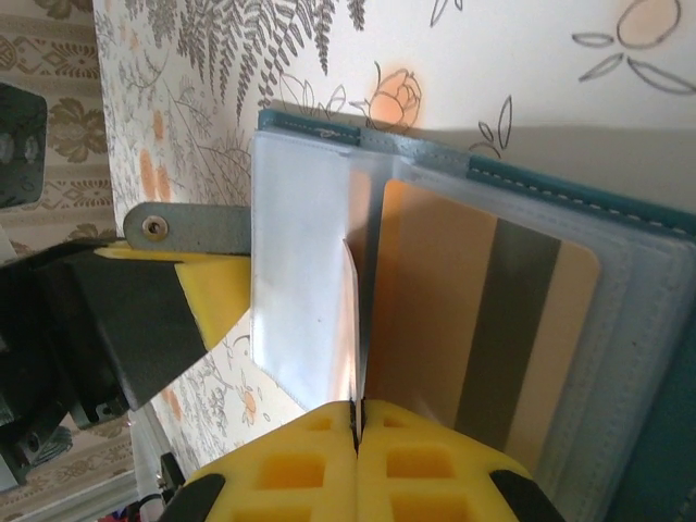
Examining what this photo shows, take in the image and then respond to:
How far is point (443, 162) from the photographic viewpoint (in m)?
0.101

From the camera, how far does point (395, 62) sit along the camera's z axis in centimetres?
11.0

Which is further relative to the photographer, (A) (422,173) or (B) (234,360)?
(B) (234,360)

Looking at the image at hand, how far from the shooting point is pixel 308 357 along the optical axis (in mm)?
142

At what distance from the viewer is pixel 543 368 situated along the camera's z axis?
0.083 meters

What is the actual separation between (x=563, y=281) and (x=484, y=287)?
1.7 cm

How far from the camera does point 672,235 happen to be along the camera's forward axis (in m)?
0.067

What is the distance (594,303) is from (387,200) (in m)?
0.055

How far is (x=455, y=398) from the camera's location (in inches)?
4.04

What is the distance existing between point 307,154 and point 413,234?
43mm

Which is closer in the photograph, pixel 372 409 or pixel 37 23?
pixel 372 409

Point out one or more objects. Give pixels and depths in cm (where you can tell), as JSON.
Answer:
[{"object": "thin credit card", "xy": [353, 326]}, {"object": "snap strap", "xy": [185, 228], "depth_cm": 16.2}]

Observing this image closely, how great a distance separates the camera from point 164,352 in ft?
0.506

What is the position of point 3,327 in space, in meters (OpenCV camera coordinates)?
(-0.104, 0.020, 0.125)

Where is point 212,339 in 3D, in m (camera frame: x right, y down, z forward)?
(-0.052, 0.030, 0.159)

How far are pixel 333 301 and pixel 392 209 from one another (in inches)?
1.37

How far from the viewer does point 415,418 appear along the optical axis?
80mm

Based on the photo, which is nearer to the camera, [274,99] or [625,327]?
[625,327]
